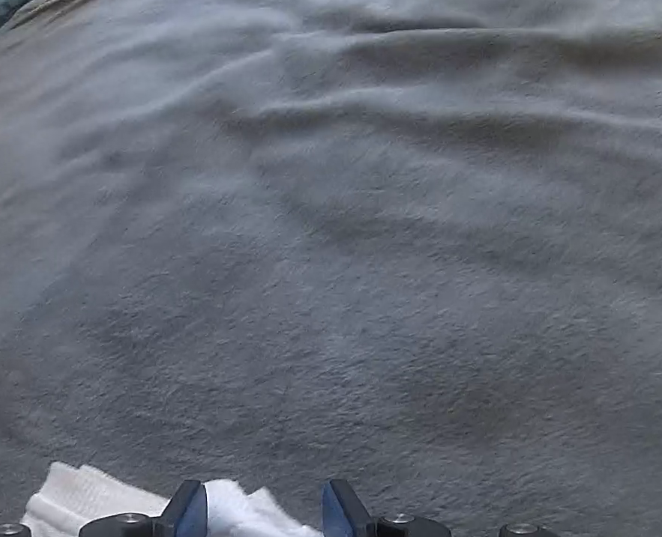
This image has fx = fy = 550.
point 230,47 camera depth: 0.40 metres.
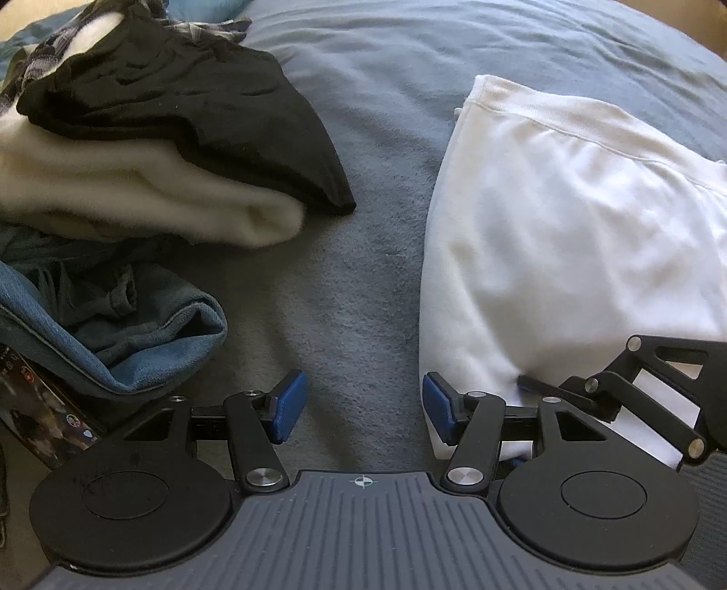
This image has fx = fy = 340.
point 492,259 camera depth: 0.18 metres.
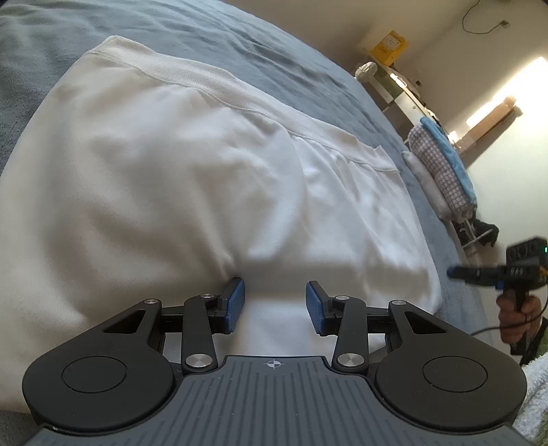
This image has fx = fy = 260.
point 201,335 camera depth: 0.07 metres.
